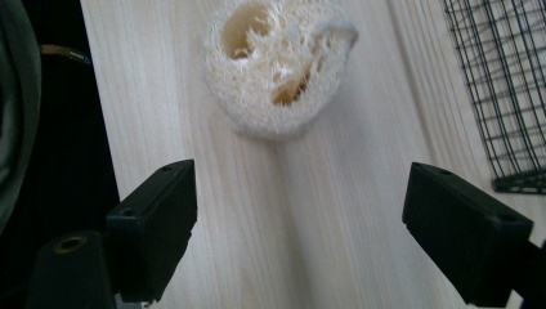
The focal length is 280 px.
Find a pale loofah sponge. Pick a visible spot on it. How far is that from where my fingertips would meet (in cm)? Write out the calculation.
Where the fingertips would meet: pixel (294, 170), depth: about 11.2 cm
Pale loofah sponge: pixel (280, 43), depth: about 10.3 cm
Ahead = object depth - fingertip depth = 10.3 - 11.2 = -0.9 cm
Right of the fingertips: about -0.6 cm
Down from the fingertips: about -4.7 cm
Total distance = sqrt(ahead^2 + right^2 + down^2) = sqrt((-0.9)^2 + (-0.6)^2 + (-4.7)^2) = 4.8 cm
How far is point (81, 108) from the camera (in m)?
0.280
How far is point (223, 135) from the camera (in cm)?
18.7
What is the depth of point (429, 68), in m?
0.192
